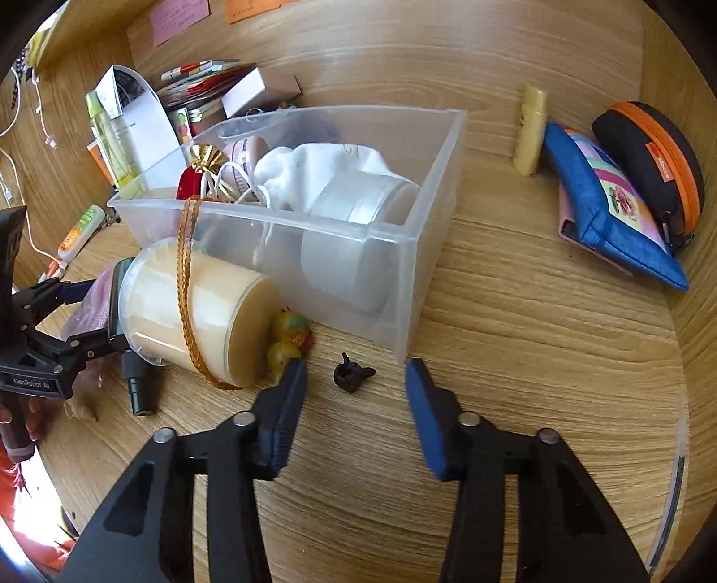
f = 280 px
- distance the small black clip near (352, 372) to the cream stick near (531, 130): 27.5 cm.
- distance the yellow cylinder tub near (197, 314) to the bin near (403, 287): 7.7 cm.
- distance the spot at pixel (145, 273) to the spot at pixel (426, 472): 14.8 cm.
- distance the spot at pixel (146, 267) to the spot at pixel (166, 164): 17.7 cm.
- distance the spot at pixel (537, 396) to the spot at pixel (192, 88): 41.0 cm.
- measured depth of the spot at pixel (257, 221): 9.3 cm.
